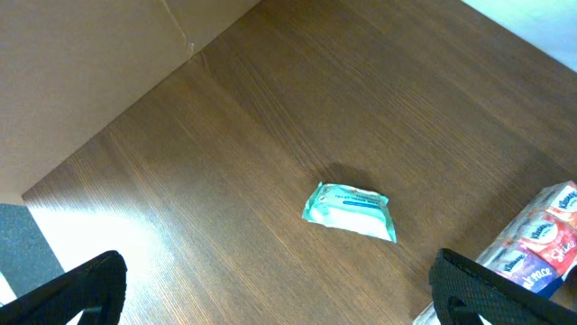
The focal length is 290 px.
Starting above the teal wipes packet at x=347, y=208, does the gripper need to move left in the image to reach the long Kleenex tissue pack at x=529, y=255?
no
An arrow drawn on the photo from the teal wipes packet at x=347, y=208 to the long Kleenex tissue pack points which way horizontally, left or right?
right
